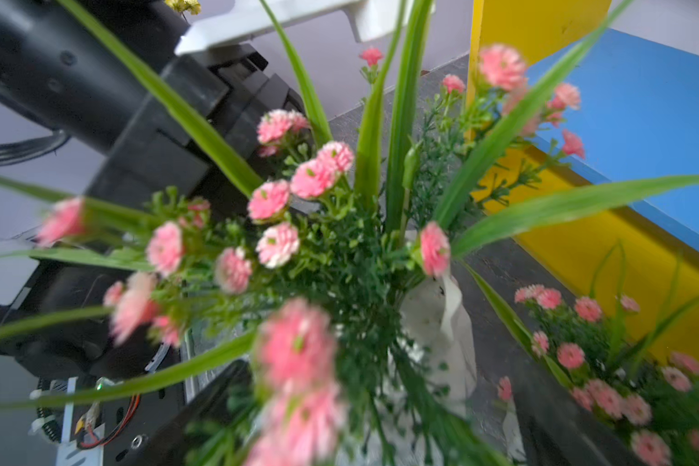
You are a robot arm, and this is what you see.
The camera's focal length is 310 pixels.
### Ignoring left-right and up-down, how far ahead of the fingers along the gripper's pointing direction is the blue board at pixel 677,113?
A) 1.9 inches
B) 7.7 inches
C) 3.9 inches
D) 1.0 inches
B) 7.7 inches

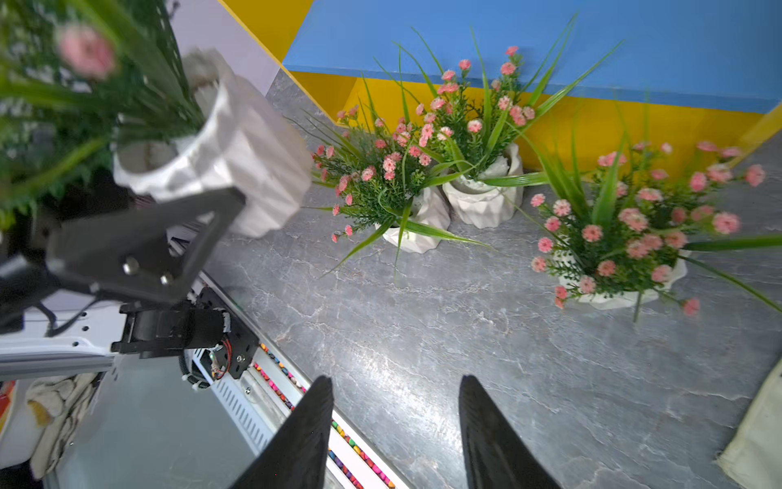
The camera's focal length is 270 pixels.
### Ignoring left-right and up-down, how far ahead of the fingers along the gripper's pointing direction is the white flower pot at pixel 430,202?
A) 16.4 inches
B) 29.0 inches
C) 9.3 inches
C) 9.3 inches

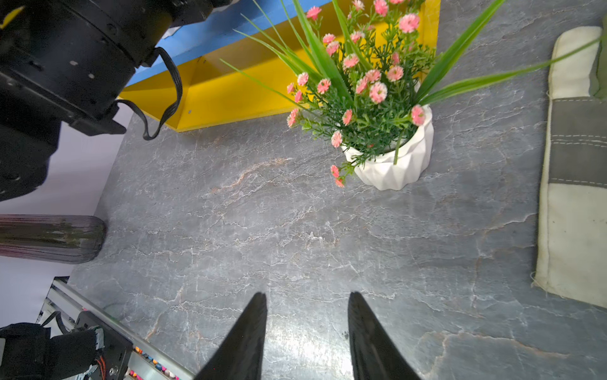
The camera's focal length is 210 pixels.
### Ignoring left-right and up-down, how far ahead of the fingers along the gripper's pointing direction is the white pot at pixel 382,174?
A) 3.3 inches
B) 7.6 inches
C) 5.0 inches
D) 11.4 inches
C) 5.0 inches

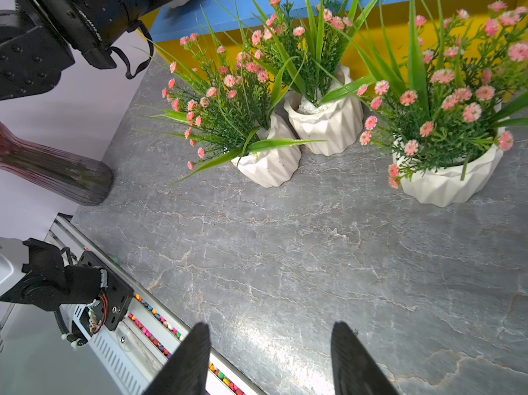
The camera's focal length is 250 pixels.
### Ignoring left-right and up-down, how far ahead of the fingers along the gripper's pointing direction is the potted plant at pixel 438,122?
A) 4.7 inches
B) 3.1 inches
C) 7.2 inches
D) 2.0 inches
A) 4.7 inches

